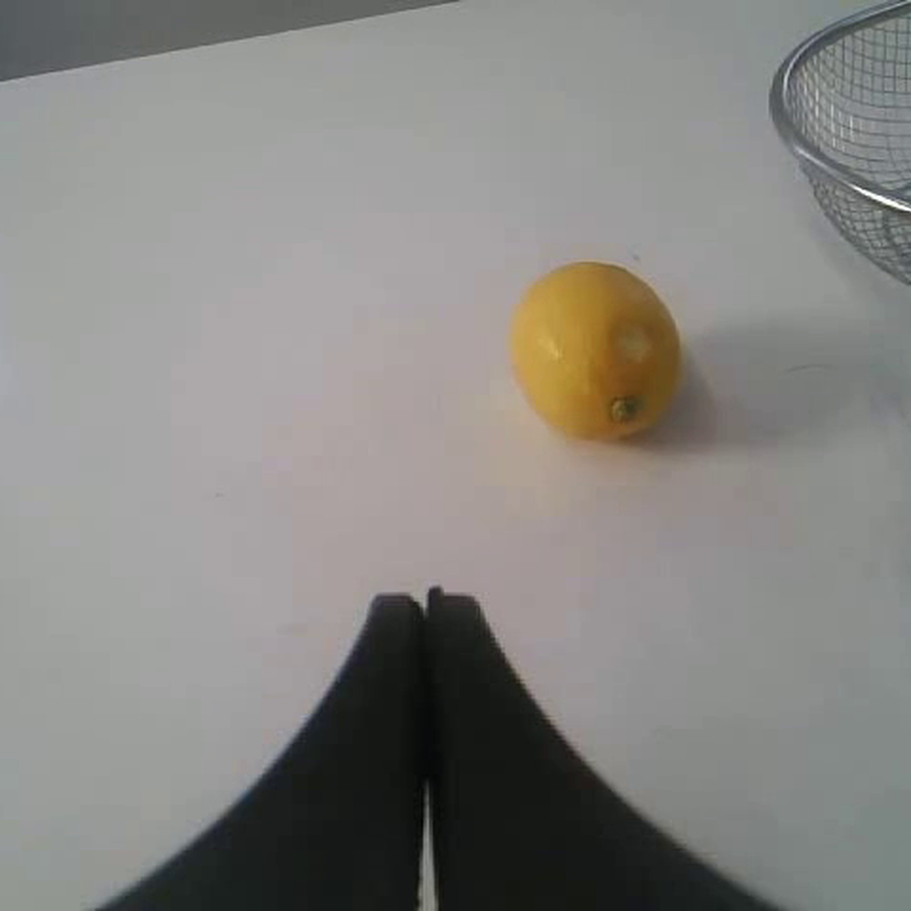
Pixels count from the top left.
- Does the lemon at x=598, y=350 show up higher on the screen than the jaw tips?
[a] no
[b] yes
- [b] yes
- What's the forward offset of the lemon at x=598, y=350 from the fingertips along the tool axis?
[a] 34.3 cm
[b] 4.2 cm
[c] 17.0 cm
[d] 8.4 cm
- [c] 17.0 cm
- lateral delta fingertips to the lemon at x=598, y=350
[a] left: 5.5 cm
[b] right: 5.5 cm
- [b] right: 5.5 cm
